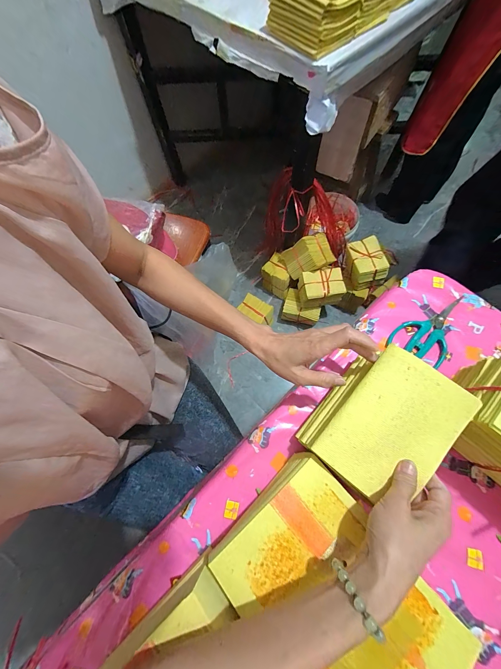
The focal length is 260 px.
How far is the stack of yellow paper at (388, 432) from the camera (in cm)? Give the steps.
Edge pixels: (432, 367), (342, 481)
Real size ≈ 18.0 cm
Size in pixels = √((432 − 342)² + (481 − 367)²) = 145 px
Depth = focal length × real size ÷ size in pixels = 260 × 18.0 ÷ 145 = 32.3 cm
